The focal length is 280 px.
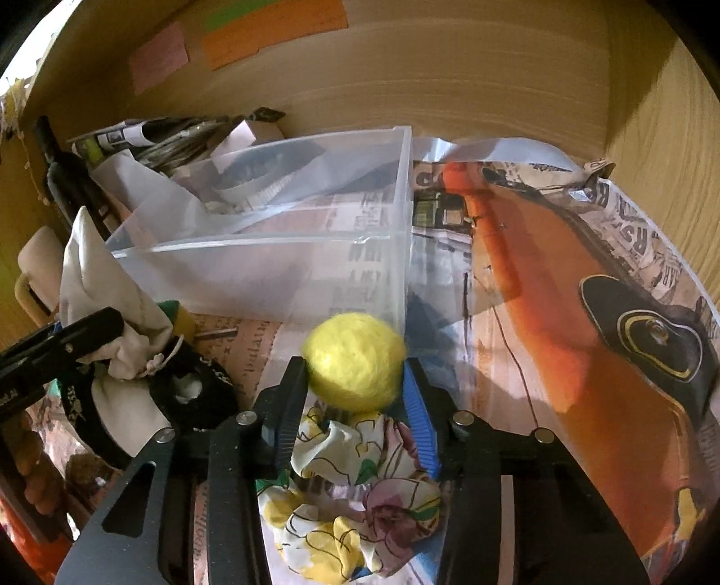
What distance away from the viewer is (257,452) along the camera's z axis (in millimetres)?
66

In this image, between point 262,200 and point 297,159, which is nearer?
point 297,159

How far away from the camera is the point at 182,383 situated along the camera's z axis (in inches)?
4.73

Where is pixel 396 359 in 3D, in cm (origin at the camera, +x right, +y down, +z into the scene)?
(1.8, 2.6, 11.6)

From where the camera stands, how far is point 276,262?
0.420 ft

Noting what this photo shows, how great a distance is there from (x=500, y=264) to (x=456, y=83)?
222 millimetres

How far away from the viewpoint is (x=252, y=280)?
0.144 m

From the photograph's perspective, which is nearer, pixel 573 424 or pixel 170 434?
pixel 170 434

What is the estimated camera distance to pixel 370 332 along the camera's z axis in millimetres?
119

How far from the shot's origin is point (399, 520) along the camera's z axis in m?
0.075

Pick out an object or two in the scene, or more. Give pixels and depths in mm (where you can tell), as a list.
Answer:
- black strap (194, 392): 118 mm
- floral cloth (365, 493)
- yellow felt ball (353, 360): 110 mm

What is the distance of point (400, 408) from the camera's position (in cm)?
11.7

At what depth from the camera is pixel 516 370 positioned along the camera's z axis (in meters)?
0.127

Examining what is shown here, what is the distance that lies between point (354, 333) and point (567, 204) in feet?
0.978

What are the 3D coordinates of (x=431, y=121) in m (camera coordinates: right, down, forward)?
(0.093, -0.211, 0.274)

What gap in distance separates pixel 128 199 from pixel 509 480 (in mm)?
445

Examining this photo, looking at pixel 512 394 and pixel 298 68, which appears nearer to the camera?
pixel 512 394

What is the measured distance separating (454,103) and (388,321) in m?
0.275
